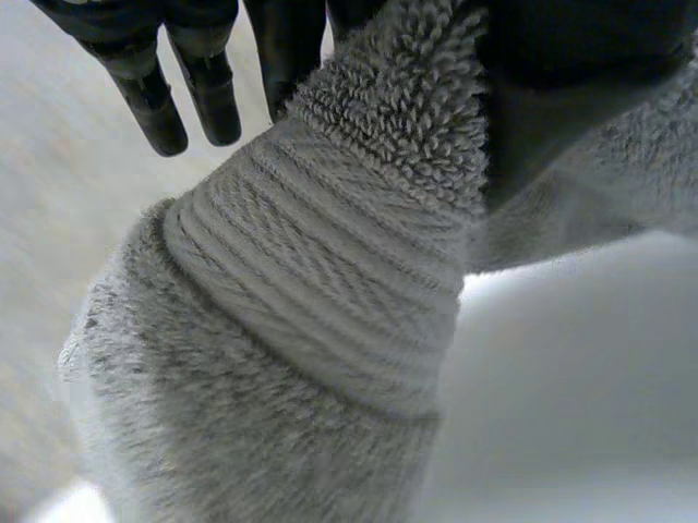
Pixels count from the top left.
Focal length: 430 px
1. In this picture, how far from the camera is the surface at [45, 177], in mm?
562 millimeters
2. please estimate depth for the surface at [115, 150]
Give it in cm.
59.2 centimeters
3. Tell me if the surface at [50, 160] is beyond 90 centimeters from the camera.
no
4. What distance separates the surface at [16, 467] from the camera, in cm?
56.4 centimeters
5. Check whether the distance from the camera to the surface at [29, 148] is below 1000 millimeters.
yes
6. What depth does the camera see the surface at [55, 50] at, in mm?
558 millimeters
